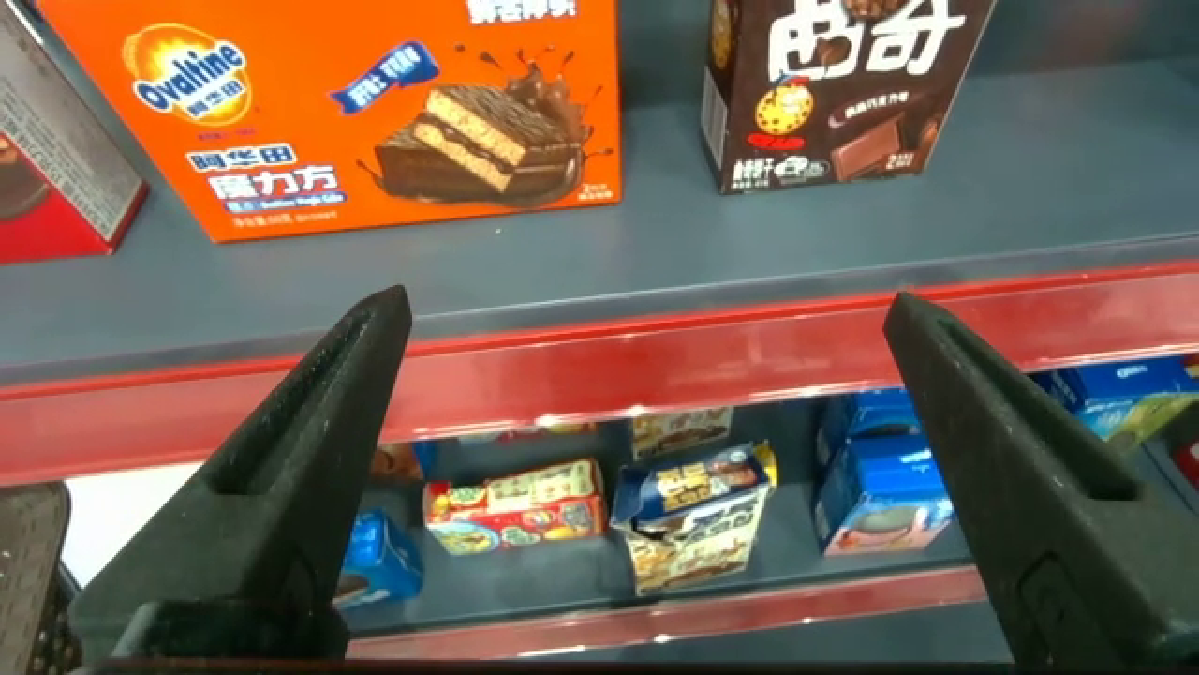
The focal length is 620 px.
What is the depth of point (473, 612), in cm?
51.5
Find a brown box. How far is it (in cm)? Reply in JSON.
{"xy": [834, 72], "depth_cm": 22.5}
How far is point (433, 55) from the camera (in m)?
0.201
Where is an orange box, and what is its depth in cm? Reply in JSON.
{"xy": [326, 119], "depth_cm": 21.4}
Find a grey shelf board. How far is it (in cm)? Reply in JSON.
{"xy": [1051, 194], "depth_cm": 26.0}
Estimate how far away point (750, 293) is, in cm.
23.0
